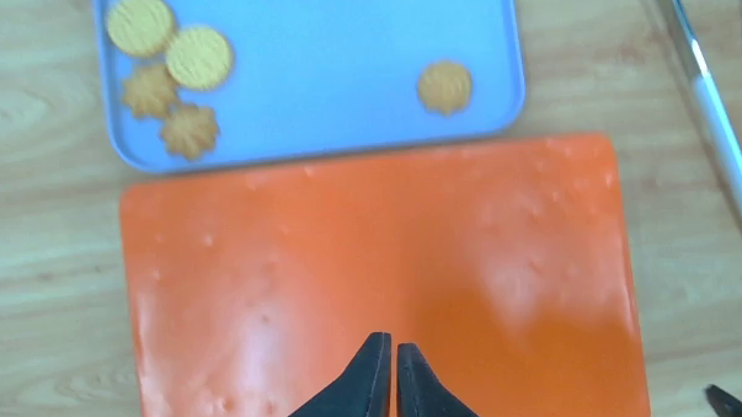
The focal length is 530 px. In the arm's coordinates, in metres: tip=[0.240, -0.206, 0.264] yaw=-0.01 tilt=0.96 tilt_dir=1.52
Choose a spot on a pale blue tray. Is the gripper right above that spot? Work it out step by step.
Pale blue tray: at (331, 59)
Spot straight below the gripper: (377, 337)
Offset right in the image ≈ -0.038 m
Offset up in the image ≈ 0.210 m
Image right, in the arm's axes = (cos(yaw), sin(yaw)) = (cos(-0.01), sin(-0.01)) = (1.000, -0.010)
Image up, in the arm's axes = (-sin(yaw), cos(yaw)) = (0.010, 1.000)
Move = offset right × image right + offset up × image up = -0.038 × (1.000, -0.010) + 0.210 × (0.010, 1.000) = (-0.036, 0.210) m
Goal = tip + move = (0.240, -0.206) + (-0.036, 0.210) = (0.204, 0.004) m
Distance to move = √((-0.036)² + 0.210²) = 0.213 m
Lined up (within 0.02 m)? 0.213 ≥ 0.02, so no
